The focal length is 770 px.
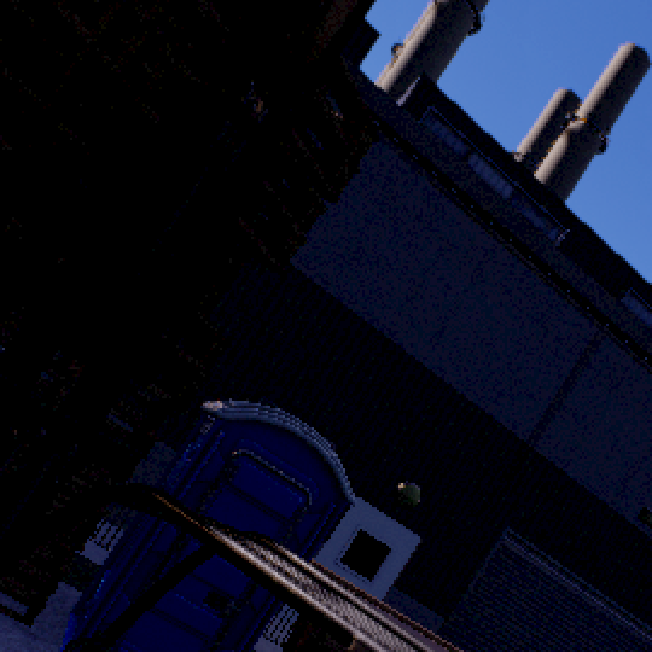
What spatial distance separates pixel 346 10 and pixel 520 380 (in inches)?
430

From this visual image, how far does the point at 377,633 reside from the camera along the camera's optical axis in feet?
7.64

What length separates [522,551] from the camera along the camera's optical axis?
1392 cm

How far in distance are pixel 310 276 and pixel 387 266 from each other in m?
1.33

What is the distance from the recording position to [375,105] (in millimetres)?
6957

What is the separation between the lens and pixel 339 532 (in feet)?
42.4

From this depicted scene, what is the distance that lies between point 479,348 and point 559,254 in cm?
651

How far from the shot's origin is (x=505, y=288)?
13833 mm

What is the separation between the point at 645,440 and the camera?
564 inches

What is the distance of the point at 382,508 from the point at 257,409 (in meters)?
6.64

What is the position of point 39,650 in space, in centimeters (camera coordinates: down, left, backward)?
(289, 255, -662)

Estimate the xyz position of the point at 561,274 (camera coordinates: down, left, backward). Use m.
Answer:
(-0.44, -2.19, -7.28)

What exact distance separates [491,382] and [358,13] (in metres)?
10.7

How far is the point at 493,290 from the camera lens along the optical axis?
13.8 metres

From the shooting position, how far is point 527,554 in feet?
45.8

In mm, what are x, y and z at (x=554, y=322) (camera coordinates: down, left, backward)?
(-6, -4143, -14018)

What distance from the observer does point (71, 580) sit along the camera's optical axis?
902cm
